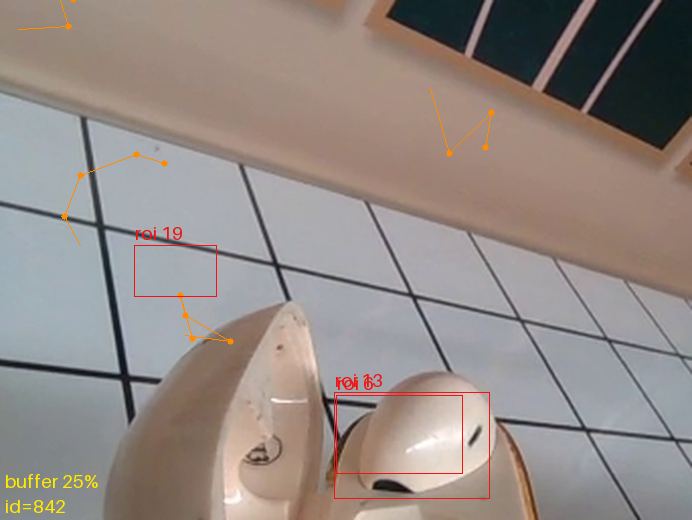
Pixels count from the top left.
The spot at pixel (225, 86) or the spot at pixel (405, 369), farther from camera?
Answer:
spot at pixel (225, 86)
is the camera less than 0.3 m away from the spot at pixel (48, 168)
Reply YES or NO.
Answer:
NO
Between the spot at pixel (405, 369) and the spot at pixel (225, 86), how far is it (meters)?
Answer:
0.228
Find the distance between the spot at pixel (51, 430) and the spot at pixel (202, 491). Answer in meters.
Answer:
0.266
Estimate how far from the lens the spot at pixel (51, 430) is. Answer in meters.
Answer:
0.304
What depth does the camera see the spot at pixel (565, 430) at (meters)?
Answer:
0.487
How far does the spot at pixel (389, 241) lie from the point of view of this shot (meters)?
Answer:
0.558
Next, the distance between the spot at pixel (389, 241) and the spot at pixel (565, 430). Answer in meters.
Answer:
0.175
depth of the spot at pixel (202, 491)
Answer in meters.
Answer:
0.062
